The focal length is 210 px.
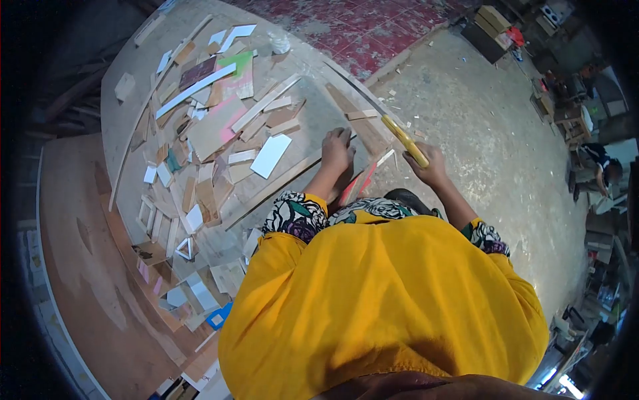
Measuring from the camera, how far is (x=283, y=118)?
0.57 m

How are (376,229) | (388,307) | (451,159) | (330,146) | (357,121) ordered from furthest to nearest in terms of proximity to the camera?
(451,159)
(357,121)
(330,146)
(376,229)
(388,307)

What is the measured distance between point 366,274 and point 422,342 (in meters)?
0.10

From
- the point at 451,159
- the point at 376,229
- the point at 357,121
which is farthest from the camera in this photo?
the point at 451,159

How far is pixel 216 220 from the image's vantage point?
572mm

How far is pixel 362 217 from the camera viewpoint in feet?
1.25

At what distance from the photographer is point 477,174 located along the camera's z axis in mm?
1247

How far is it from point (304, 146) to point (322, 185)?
17.2 cm

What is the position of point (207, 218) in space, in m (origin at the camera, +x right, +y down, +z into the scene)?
(-0.390, 0.036, 0.564)

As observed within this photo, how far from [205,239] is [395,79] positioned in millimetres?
1479

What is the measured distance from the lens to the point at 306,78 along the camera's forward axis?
1.857 ft

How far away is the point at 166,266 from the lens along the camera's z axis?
0.59m

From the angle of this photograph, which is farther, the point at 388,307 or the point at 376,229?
the point at 376,229

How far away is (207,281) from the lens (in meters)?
0.54

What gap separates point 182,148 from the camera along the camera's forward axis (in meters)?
0.56

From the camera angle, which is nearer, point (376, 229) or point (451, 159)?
point (376, 229)

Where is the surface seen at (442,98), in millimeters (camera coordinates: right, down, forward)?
(842, -817, 1213)

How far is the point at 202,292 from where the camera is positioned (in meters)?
0.59

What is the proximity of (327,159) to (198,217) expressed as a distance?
1.493 feet

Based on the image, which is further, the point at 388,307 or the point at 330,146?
the point at 330,146

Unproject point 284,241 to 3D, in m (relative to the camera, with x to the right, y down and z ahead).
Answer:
(-0.076, 0.056, 0.329)

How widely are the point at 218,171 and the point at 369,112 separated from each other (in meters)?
0.50

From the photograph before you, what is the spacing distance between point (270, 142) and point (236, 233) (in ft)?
0.97
